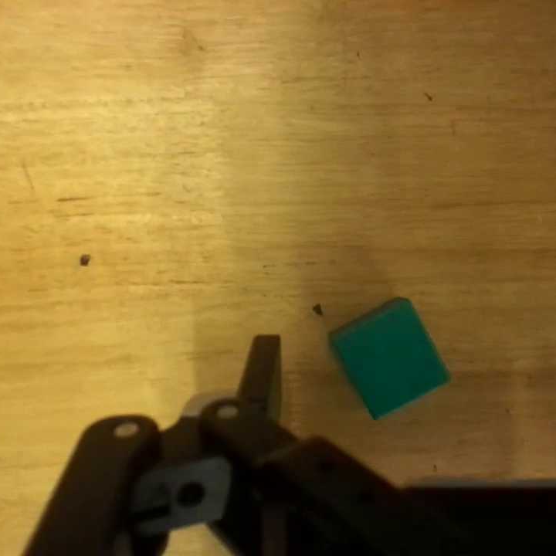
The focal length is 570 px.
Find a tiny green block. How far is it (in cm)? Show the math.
Pixel: (385, 352)
Edge pixels: (365, 314), (412, 400)
Size in pixels = √((412 − 365)² + (400 − 314)²) = 98 px
True size ≈ 3.5 cm
Depth = focal length × true size / size in pixels = 570 × 3.5 / 98 = 20.4 cm
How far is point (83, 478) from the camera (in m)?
0.09
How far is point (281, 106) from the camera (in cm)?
22.2
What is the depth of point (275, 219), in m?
0.22
